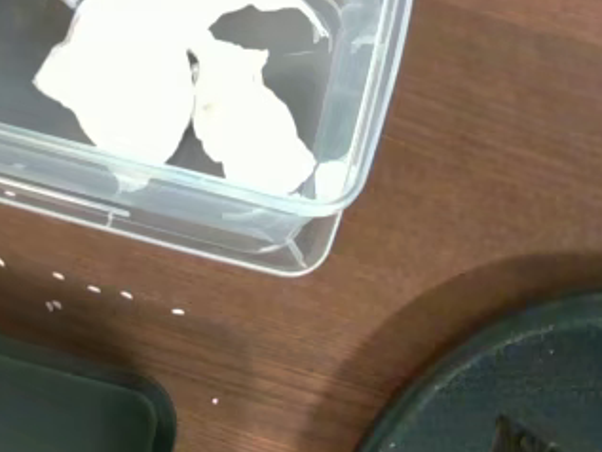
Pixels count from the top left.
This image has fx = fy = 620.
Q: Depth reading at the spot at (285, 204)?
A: ~0.240 meters
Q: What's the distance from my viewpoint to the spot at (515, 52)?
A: ~0.405 meters
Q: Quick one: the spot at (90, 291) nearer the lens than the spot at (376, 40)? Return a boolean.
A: False
